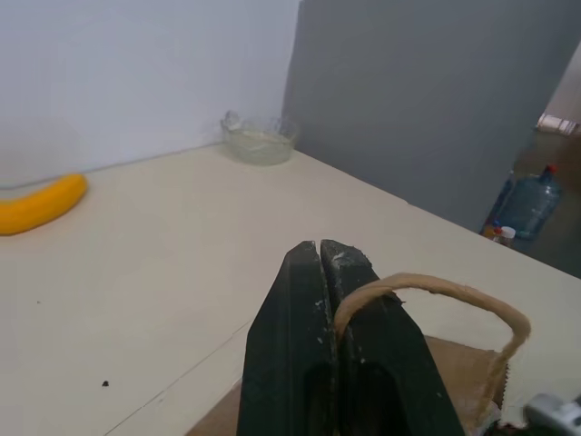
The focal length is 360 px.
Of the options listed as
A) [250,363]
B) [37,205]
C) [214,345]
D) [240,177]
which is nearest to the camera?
[250,363]

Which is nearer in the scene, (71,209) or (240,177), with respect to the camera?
(71,209)

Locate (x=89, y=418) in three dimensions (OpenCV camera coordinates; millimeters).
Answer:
(-147, 145, 259)

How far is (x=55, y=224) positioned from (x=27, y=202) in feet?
0.13

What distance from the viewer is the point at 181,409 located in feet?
0.90

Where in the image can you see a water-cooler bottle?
[529,202]

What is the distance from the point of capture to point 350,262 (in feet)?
0.25

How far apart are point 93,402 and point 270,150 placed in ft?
1.71

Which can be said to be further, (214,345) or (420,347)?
(214,345)

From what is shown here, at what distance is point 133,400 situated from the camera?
0.902ft

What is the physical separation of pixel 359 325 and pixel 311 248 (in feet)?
0.10

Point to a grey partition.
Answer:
(428, 91)

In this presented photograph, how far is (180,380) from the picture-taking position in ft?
0.97

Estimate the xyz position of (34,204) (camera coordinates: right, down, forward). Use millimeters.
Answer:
(-309, -19, 427)

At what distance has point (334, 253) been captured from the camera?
0.08m

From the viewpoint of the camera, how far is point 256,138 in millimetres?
672

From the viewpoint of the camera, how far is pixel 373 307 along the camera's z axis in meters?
0.07

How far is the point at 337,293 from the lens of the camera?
0.07m
